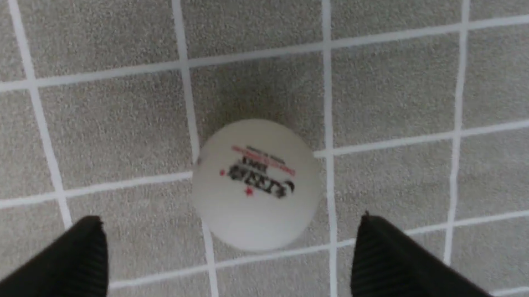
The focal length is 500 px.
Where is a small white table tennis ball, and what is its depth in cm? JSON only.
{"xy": [256, 183], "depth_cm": 14.4}
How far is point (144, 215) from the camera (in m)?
0.179
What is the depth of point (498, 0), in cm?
16.8
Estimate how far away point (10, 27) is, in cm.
15.1
